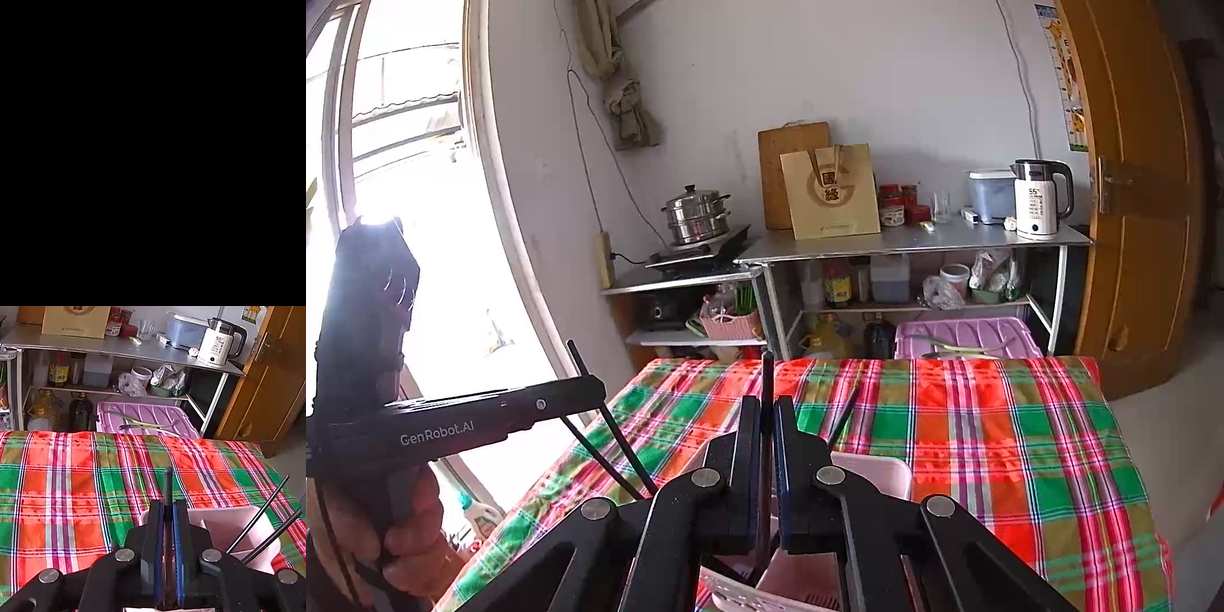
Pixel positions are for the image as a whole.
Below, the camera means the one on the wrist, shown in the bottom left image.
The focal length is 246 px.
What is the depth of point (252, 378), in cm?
132.1
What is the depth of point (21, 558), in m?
0.256
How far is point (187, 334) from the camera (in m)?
1.260
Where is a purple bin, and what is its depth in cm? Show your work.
Location: (149, 420)
Endpoints: (97, 416), (191, 423)
Size in the image = sqrt((191 - 97)^2 + (423 - 416)^2) = 94 px
Physical size: about 54.0 cm
Depth = focal length * physical size / size in the image = 246 * 54.0 / 94 = 141.3 cm
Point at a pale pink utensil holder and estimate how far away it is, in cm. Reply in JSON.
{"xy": [236, 523], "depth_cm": 27.4}
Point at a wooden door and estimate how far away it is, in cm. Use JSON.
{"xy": [300, 324], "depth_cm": 119.5}
